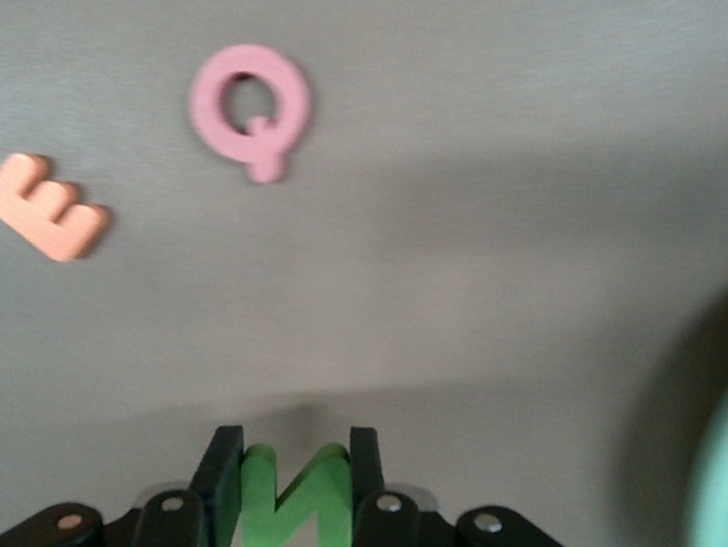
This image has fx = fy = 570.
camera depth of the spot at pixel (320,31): 165 millimetres
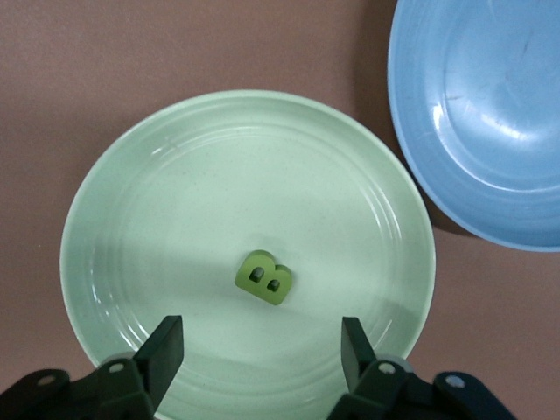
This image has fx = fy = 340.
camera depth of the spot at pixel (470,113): 189 millimetres
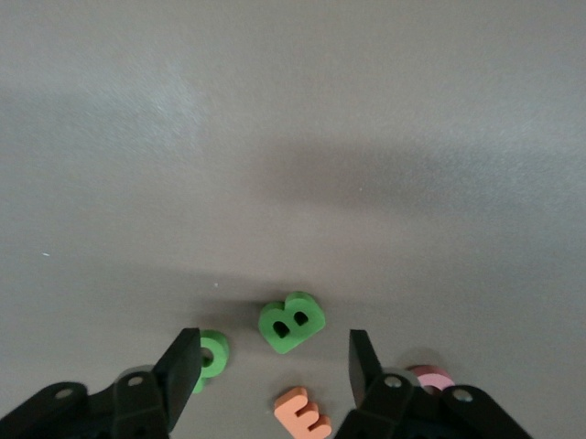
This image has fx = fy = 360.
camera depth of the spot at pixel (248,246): 182 millimetres
